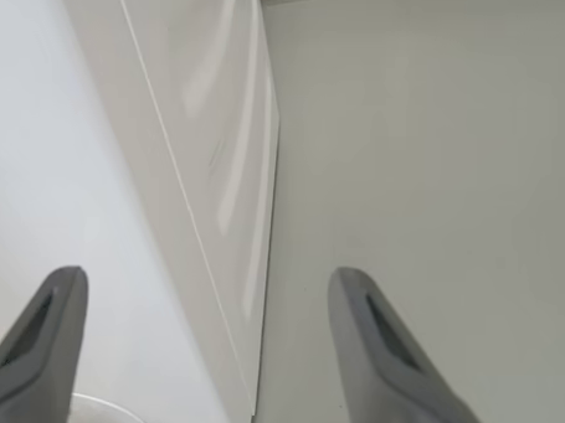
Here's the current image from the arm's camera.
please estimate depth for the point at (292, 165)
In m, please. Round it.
Approx. 0.68 meters.
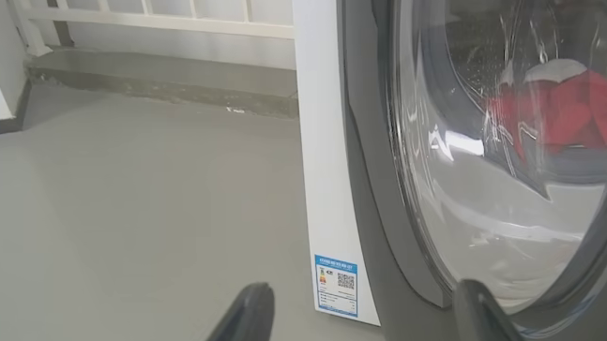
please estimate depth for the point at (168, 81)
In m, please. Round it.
Approx. 1.45 meters.
